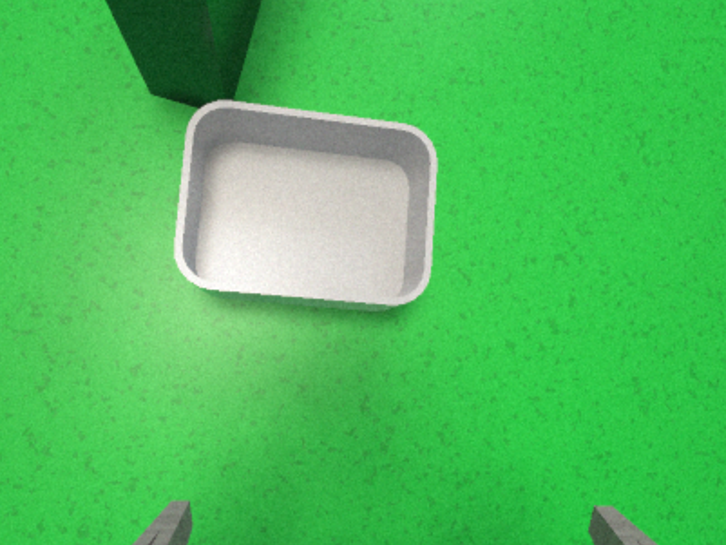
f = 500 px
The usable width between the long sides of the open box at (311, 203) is 0.061 m.
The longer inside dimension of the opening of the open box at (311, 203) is 0.084 m.
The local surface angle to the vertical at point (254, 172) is 90 deg.
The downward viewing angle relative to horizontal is 77 deg.
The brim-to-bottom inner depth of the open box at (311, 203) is 0.029 m.
